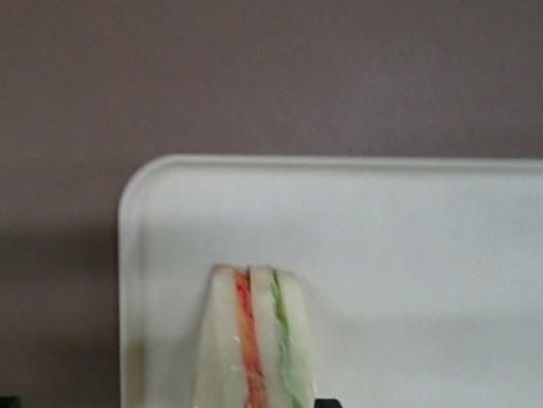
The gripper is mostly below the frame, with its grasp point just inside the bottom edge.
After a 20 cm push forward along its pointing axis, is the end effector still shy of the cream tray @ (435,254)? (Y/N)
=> N.
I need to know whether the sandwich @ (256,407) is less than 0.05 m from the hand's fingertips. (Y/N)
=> N.
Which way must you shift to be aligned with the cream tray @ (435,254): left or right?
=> Right.
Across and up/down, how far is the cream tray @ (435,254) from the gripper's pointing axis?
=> 14.1 cm right and 2.8 cm up.
